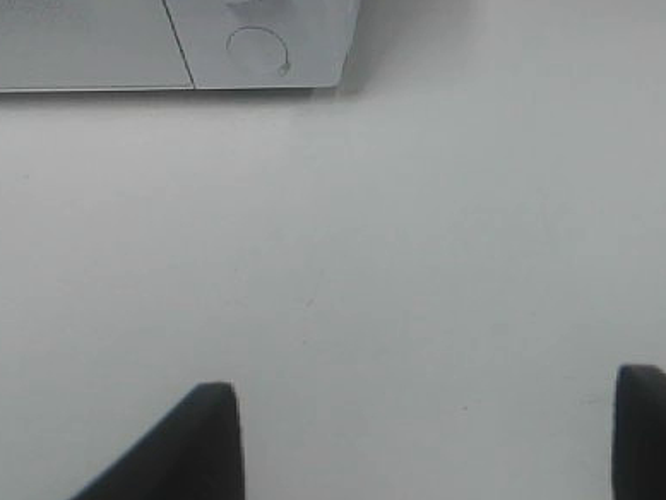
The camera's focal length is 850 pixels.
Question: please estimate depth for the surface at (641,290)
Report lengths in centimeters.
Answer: 42.4 centimetres

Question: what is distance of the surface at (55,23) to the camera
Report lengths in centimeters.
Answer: 50.4 centimetres

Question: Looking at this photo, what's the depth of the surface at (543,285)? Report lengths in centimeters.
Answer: 43.4 centimetres

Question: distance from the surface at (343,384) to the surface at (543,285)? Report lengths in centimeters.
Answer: 11.5 centimetres

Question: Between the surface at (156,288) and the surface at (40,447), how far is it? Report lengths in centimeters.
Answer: 9.5 centimetres

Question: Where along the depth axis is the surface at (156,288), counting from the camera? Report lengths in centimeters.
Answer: 46.3 centimetres

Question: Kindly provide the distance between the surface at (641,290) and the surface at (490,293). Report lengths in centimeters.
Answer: 7.6 centimetres

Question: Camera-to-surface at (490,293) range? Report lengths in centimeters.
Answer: 43.4 centimetres

